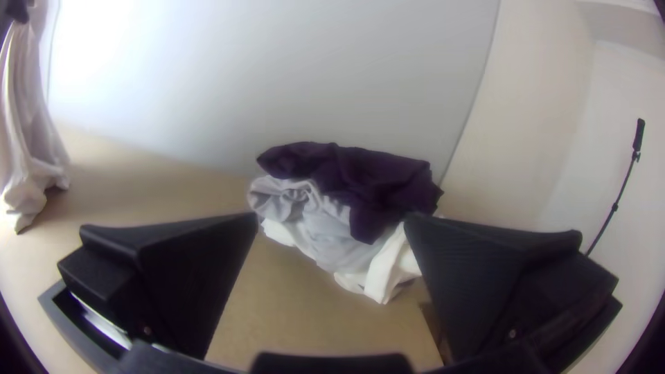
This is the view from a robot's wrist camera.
Depth reading at point (280, 307), in centimeters? Tell me briefly.

Estimated at 29 cm.

What is the direct line distance between point (280, 307) and point (194, 140), in centimeters? Tell me briefly.

57 cm

From the camera, how far is point (152, 201), in centimeters? Answer in a sentence.

Its depth is about 38 cm.

what is distance of point (160, 68) to the camera
Answer in centimeters. Tell me briefly.

Looks like 54 cm.

Let me know the depth of point (227, 176). Answer in centimeters. Answer in a sentence.

That's 57 cm.

